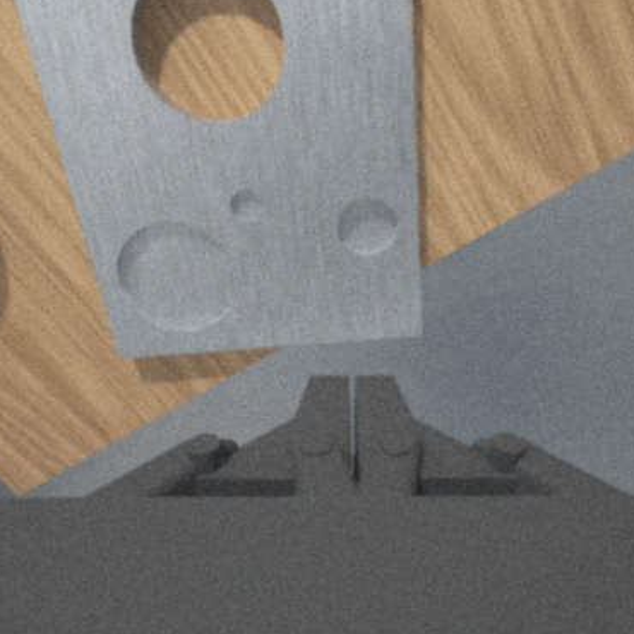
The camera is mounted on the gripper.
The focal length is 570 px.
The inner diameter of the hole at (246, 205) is 10 mm.
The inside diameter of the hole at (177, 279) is 40 mm.
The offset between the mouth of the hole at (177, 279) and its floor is 4 mm.
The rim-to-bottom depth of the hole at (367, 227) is 6 mm.
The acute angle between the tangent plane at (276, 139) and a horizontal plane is 0 degrees.
